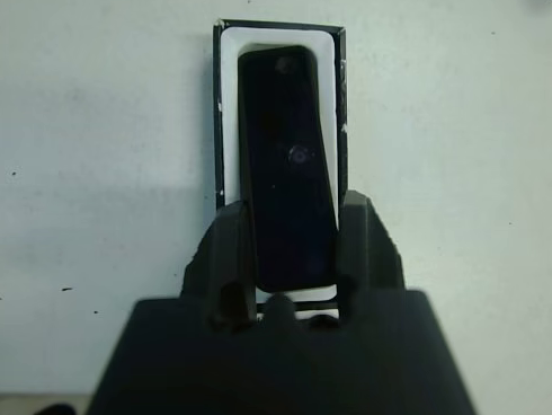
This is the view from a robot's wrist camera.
Say the depth of point (198, 104). I need it in cm.
That's 14.1 cm.
Say the depth of point (157, 270). I need it in cm.
That's 13.7 cm.
Say the depth of point (506, 209). I need it in cm.
That's 15.5 cm.
Say the depth of point (294, 193). I need it in cm.
That's 11.5 cm.
Say the depth of point (477, 113). I need it in cm.
That's 15.5 cm.
